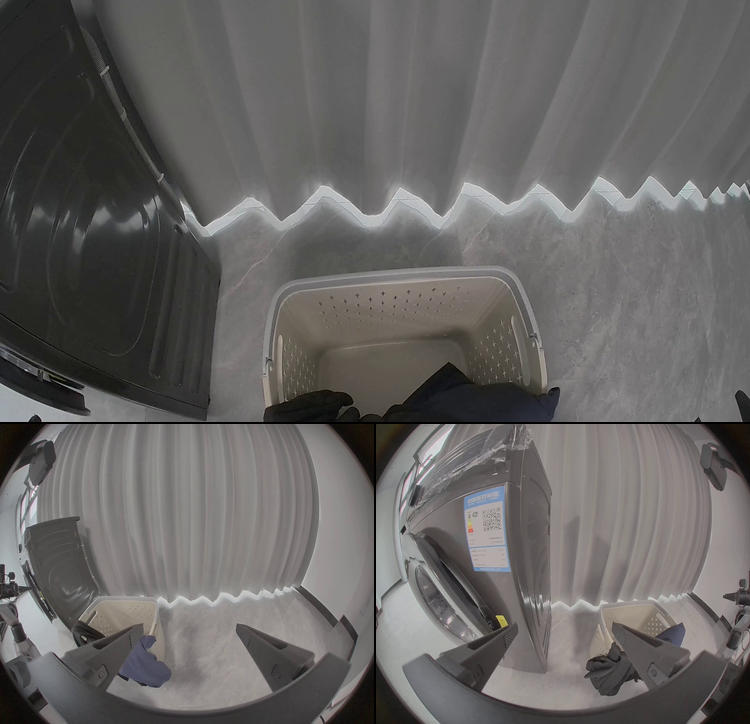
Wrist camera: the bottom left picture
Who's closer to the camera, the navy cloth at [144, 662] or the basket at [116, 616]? navy cloth
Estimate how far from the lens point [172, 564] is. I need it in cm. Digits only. 73.3
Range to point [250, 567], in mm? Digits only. 767
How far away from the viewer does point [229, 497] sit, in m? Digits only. 0.518
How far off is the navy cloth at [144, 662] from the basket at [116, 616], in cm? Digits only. 40.8
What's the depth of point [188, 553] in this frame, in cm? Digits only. 71.7
